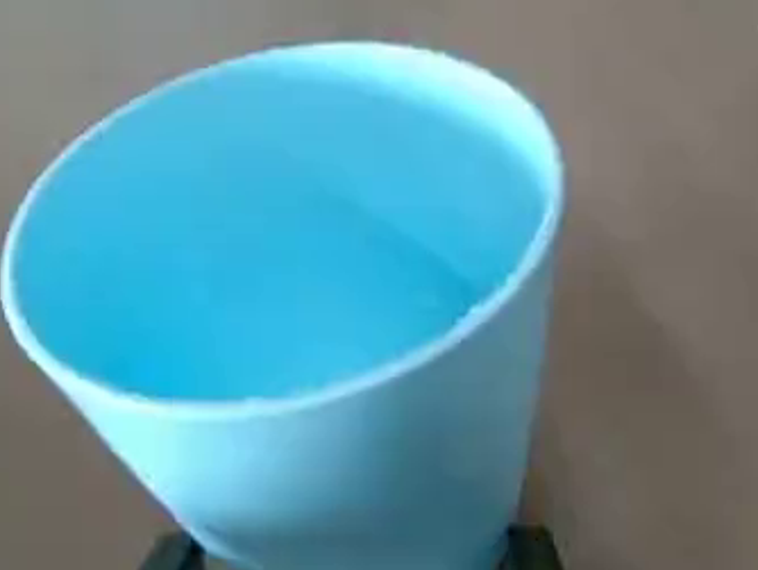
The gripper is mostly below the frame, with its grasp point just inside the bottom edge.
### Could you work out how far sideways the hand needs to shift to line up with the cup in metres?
Roughly 0.011 m to the left.

